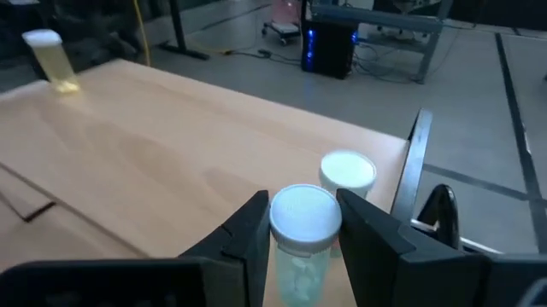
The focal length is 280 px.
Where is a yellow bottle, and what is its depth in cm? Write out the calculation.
Location: (44, 41)
Edges: (42, 67), (65, 53)
Apparent size = sqrt((65 - 42)^2 + (67 - 53)^2) = 27 px
Physical size ≈ 2.8 cm
Depth = focal length * physical size / apparent size = 280 * 2.8 / 27 = 29.0 cm
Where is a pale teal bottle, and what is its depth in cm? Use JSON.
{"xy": [304, 210], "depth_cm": 10.0}
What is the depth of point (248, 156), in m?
0.234
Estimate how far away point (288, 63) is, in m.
2.945
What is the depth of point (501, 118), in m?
2.208
